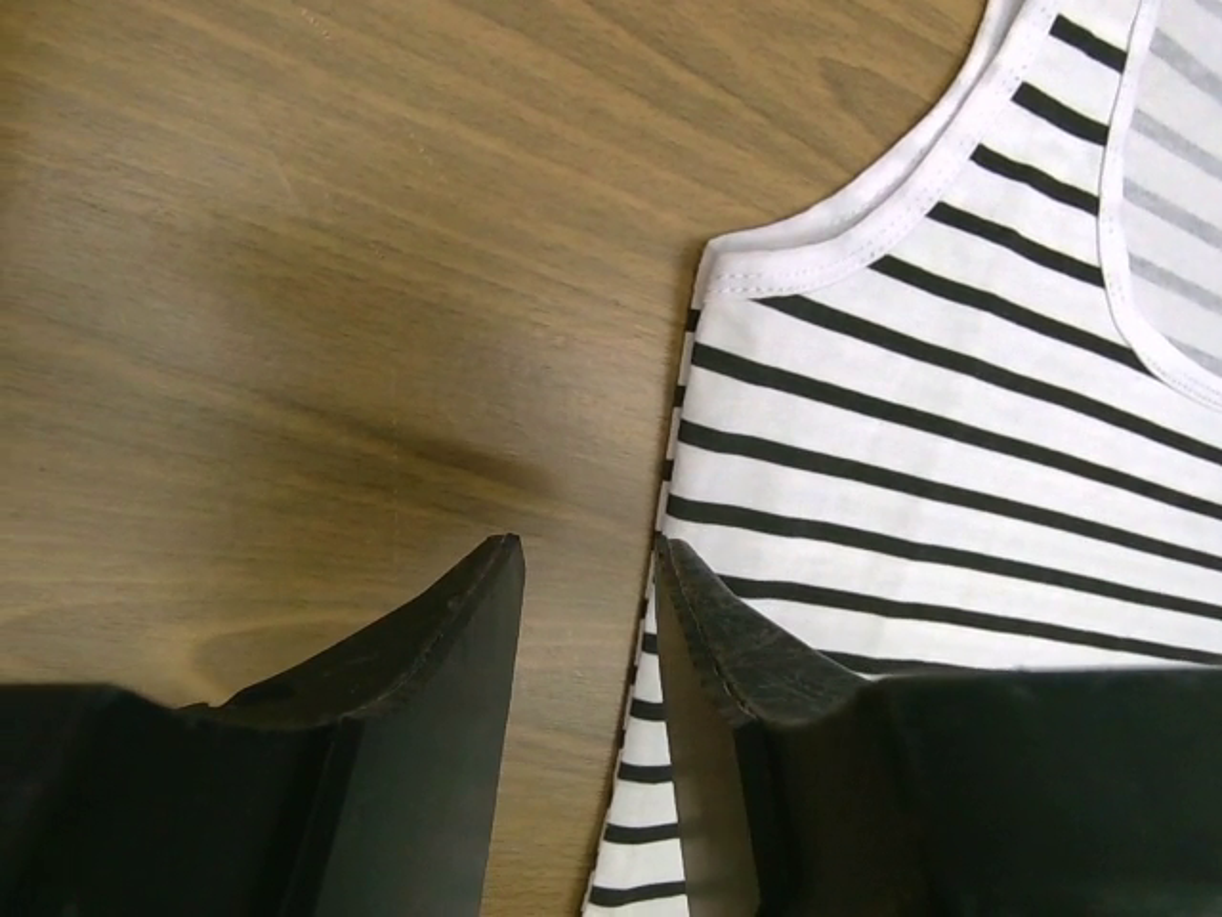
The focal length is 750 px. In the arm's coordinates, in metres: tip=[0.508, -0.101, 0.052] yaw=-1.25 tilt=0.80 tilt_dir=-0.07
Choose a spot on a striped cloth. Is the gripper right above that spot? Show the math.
Striped cloth: pixel (944, 457)
Spot straight below the gripper: (543, 517)
Gap right in the image ≈ 0.120 m
Gap up in the image ≈ 0.008 m
Image right, in the arm's axes = (cos(yaw), sin(yaw)) = (cos(-1.25), sin(-1.25)) = (0.315, -0.949)
Image up, in the arm's axes = (-sin(yaw), cos(yaw)) = (0.949, 0.315)
Move = gap right × image right + gap up × image up = 0.120 × (0.315, -0.949) + 0.008 × (0.949, 0.315) = (0.045, -0.111) m
Target = tip + move = (0.508, -0.101) + (0.045, -0.111) = (0.553, -0.212) m
Distance to move = √(0.045² + (-0.111)²) = 0.120 m
Lined up (within 0.02 m)? 0.120 ≥ 0.02, so no
